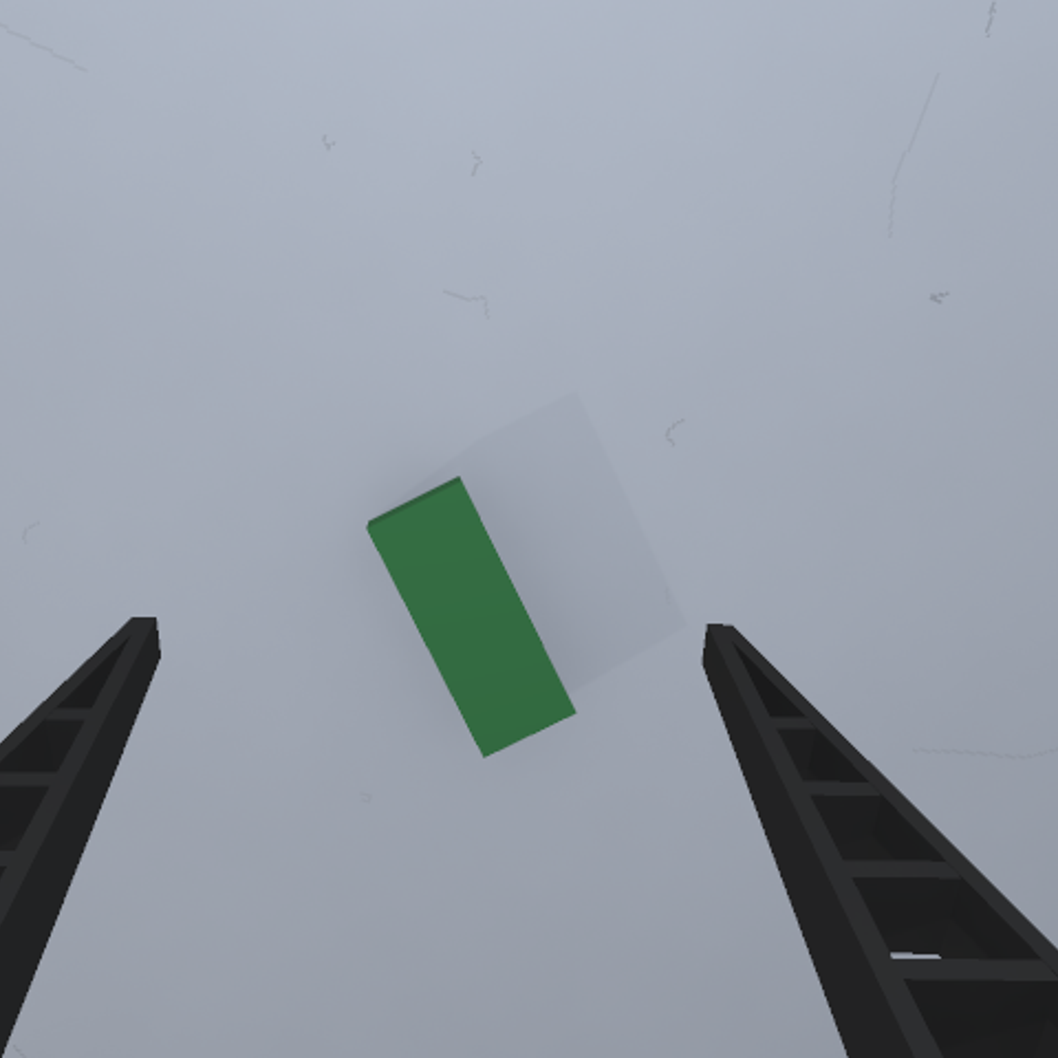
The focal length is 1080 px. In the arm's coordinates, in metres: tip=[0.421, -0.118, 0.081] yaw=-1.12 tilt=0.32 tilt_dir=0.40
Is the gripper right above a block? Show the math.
Block: at (470, 616)
Going straight down, the gripper lands at: (426, 562)
Offset right in the picture ≈ 0.011 m
Offset up in the picture ≈ -0.012 m
Picture right, in the arm's axes = (cos(yaw), sin(yaw)) = (cos(-1.12), sin(-1.12)) = (0.436, -0.900)
Picture up, in the arm's axes = (-sin(yaw), cos(yaw)) = (0.900, 0.436)
Move = offset right * picture right + offset up * picture up = 0.011 * (0.436, -0.900) + (-0.012) * (0.900, 0.436) = (-0.006, -0.015) m
New position = tip + move = (0.421, -0.118) + (-0.006, -0.015) = (0.415, -0.133) m
Length of the move = sqrt((-0.006)^2 + (-0.015)^2) = 0.016 m
Lined up (within 0.02 m)? 0.016 < 0.02, so yes
